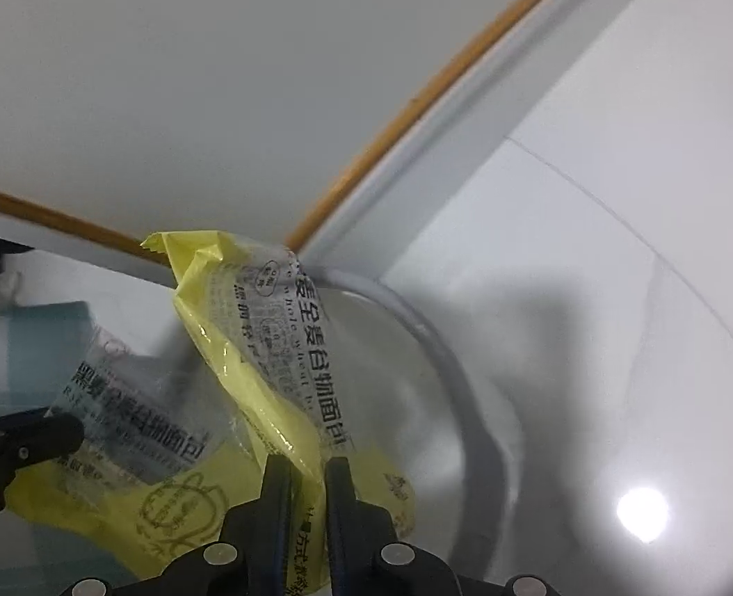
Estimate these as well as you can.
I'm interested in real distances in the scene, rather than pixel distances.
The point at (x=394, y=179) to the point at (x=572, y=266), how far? 169 millimetres
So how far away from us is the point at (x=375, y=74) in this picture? 272 millimetres
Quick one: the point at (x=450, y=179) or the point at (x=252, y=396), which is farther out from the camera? the point at (x=450, y=179)
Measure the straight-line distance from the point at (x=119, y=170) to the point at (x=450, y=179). 285 millimetres
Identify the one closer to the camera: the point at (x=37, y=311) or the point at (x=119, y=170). the point at (x=119, y=170)
